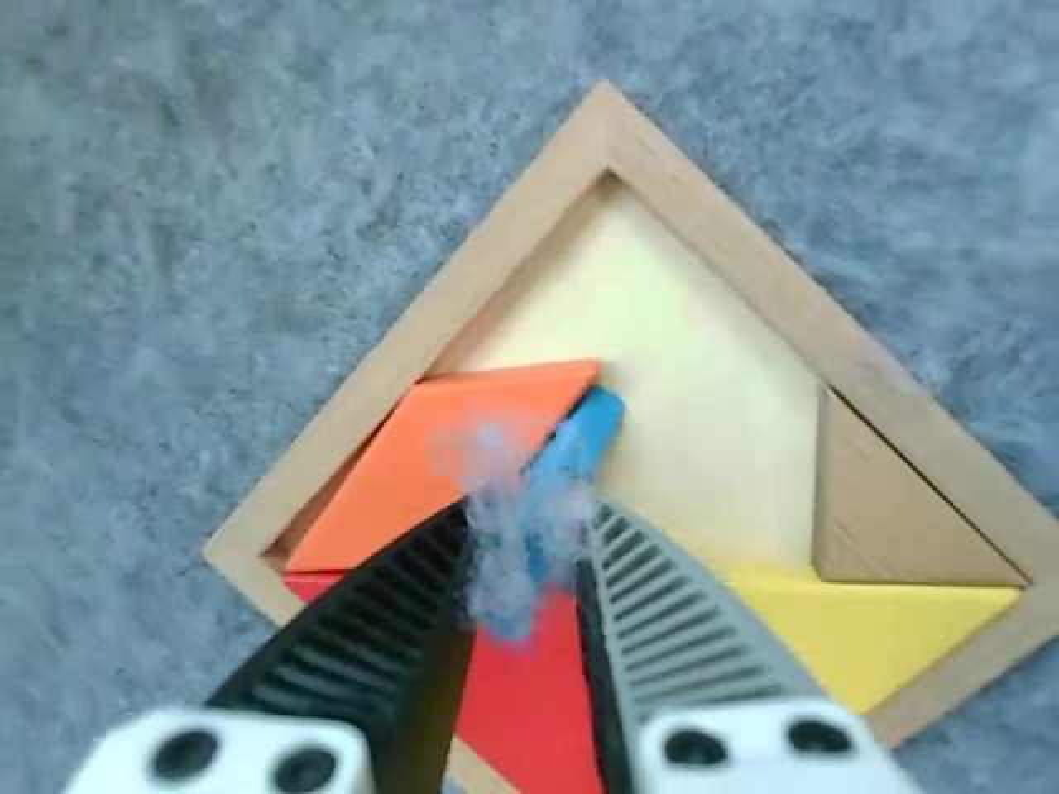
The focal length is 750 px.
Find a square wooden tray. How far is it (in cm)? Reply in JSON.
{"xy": [498, 248], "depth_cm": 13.0}
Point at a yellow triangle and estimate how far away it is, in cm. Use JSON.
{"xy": [877, 629], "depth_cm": 13.3}
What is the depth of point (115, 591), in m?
0.166
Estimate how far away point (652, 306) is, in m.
0.132
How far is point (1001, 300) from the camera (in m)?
0.124
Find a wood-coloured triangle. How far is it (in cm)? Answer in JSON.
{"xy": [886, 515], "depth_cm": 12.8}
